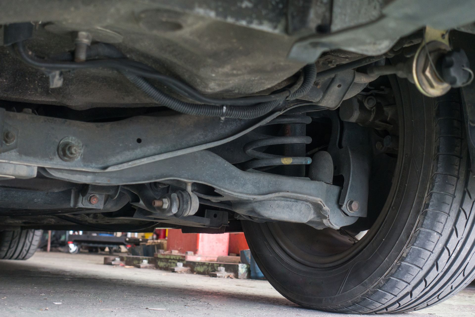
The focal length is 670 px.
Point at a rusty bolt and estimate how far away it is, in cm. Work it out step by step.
Position in the image: (82, 45)
Edges: (78, 61), (85, 32)
Apparent span = sqrt((85 - 78)**2 + (61 - 32)**2) = 30 px
Actual span ~ 4.7 cm
Distance = focal length * actual span / apparent span = 670 * 4.7 / 30 = 105.0 cm
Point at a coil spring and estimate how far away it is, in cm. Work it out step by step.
Position in the image: (276, 141)
Edges: (243, 168), (311, 121)
Apparent span = sqrt((311 - 243)**2 + (168 - 121)**2) = 83 px
Actual span ~ 18.2 cm
Distance = focal length * actual span / apparent span = 670 * 18.2 / 83 = 146.9 cm
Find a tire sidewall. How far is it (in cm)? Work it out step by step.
Position in the image: (385, 235)
Edges: (294, 300), (433, 100)
Apparent span = sqrt((433 - 294)**2 + (300 - 100)**2) = 244 px
Actual span ~ 52.5 cm
Distance = focal length * actual span / apparent span = 670 * 52.5 / 244 = 144.2 cm
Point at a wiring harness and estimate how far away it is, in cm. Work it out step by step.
Position in the image: (174, 83)
Edges: (15, 50), (302, 95)
Apparent span = sqrt((302 - 15)**2 + (95 - 50)**2) = 291 px
Actual span ~ 49.4 cm
Distance = focal length * actual span / apparent span = 670 * 49.4 / 291 = 113.7 cm
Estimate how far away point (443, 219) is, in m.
1.37
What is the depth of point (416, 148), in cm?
140.4
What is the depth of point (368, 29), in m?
0.92
